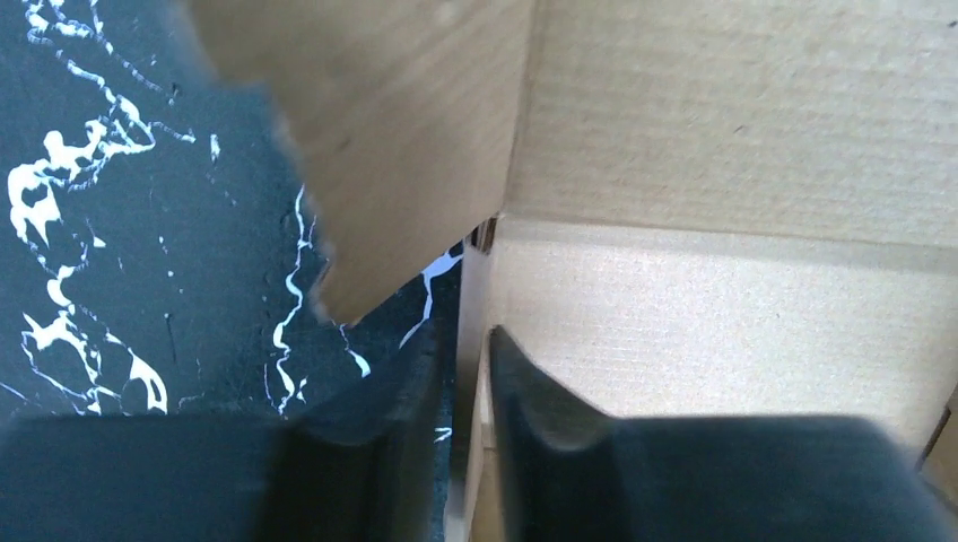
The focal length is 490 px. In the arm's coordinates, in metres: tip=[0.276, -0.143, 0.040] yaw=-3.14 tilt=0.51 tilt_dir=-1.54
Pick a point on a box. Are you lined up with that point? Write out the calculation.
Box: pixel (699, 147)
Spot straight below the gripper: (463, 318)
Error right in the picture ≈ 0.070 m
Error up in the picture ≈ 0.054 m
Picture right, in the arm's axes = (cos(yaw), sin(yaw)) = (cos(-3.14), sin(-3.14)) = (-1.000, -0.002)
Picture up, in the arm's axes = (-sin(yaw), cos(yaw)) = (0.002, -1.000)
Move = error right · picture right + error up · picture up = 0.070 · (-1.000, -0.002) + 0.054 · (0.002, -1.000) = (-0.070, -0.054) m
Target = tip + move = (0.276, -0.143) + (-0.070, -0.054) = (0.206, -0.197) m
Distance to move = √((-0.070)² + (-0.054)²) = 0.088 m
Lined up (within 0.02 m)? 0.088 ≥ 0.02, so no
